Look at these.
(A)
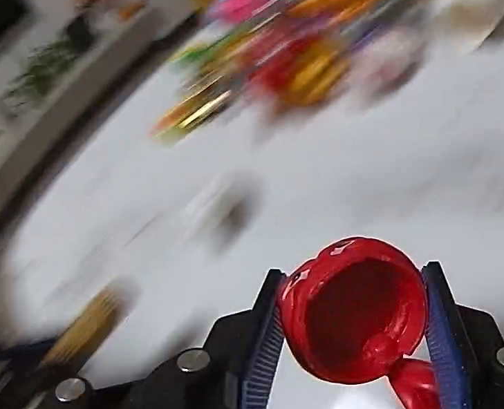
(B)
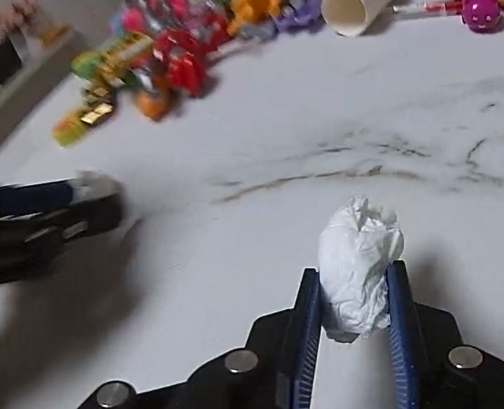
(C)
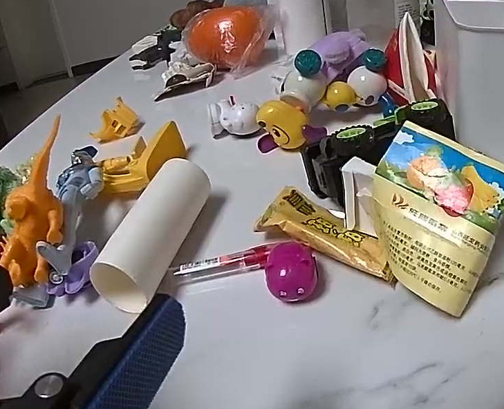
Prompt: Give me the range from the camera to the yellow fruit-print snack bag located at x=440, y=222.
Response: 17.6 cm

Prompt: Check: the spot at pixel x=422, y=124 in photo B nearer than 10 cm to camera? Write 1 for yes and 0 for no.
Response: 0

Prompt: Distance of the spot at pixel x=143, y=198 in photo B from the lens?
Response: 25.1 cm

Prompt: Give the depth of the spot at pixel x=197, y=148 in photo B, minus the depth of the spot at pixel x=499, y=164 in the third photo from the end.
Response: 7.2 cm

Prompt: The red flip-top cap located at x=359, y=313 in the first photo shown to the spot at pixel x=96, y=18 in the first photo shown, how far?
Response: 255.8 cm

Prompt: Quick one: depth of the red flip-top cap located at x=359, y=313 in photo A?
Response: 10.5 cm

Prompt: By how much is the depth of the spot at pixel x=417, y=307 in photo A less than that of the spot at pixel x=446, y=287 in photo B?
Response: 4.3 cm

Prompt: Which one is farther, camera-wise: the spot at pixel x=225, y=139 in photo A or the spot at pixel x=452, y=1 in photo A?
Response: the spot at pixel x=225, y=139 in photo A

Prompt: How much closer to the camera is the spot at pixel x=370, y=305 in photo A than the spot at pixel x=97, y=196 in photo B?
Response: 12.2 cm

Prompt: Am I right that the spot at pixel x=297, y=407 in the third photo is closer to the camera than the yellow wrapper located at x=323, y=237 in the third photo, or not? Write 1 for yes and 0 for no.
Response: 1

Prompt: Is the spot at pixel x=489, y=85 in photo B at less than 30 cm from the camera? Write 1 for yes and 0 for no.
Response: 1

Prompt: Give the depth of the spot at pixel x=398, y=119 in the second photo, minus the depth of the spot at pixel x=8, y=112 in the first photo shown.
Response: -183.2 cm

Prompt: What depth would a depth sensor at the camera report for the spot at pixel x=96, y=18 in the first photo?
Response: 220.5 cm

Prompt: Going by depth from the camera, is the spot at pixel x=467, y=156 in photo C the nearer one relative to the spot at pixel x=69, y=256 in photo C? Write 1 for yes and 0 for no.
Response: 1

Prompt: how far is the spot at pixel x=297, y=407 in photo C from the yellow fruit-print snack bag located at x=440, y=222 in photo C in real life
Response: 10.5 cm

